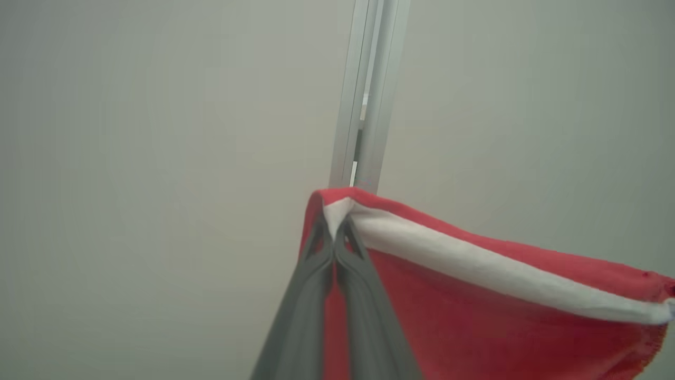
Operator: What's the distance from my viewpoint to the point at (598, 98) in cm? Leave out the unit.
Robot: 39.3
Operator: The pale metal rail seen at (368, 89): more than 44 cm from the lens or not?
Robot: no
Operator: how far away is the point at (242, 54) from the camera in this shot
[cm] Leave out the unit.
Robot: 30.0
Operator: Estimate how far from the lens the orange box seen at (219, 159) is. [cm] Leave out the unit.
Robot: not in view
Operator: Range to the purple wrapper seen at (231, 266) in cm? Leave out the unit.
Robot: can't see any purple wrapper
